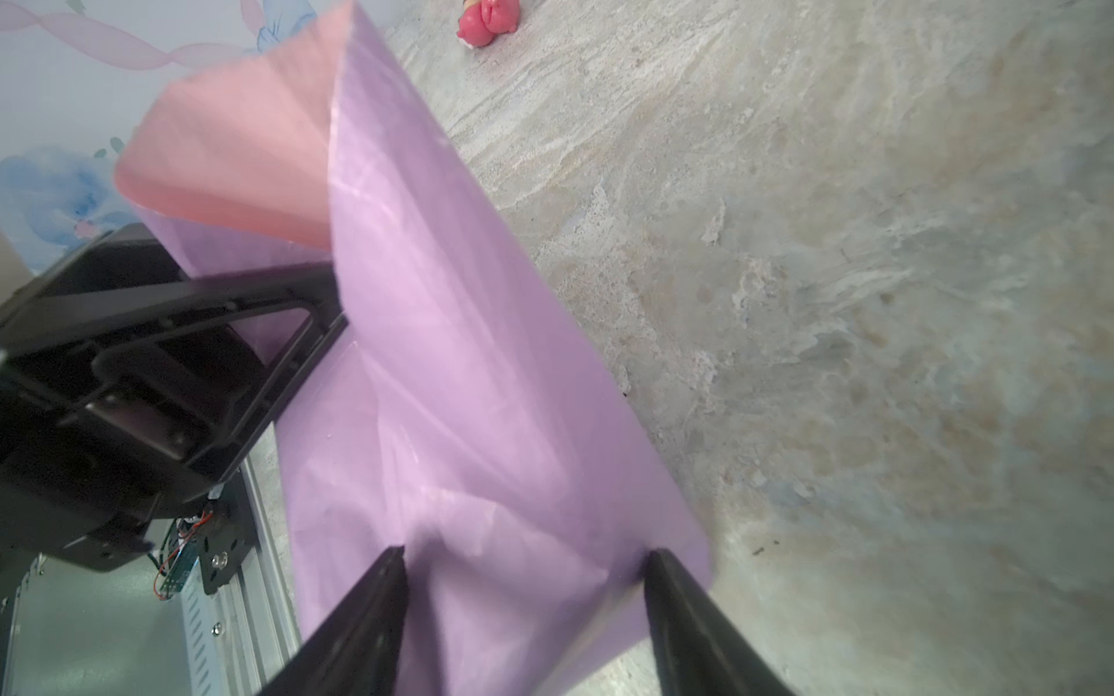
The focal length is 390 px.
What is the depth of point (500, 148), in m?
0.322
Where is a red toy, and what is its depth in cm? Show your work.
Position in the image: (477, 30)
Opposite edges: (459, 23), (517, 23)
Span in the image = 517 - 459 = 58 px
Physical span ≈ 5.1 cm
Depth = focal length * physical span / span in the image = 390 * 5.1 / 58 = 34.3 cm
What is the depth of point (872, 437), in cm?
15.5
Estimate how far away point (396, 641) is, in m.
0.085
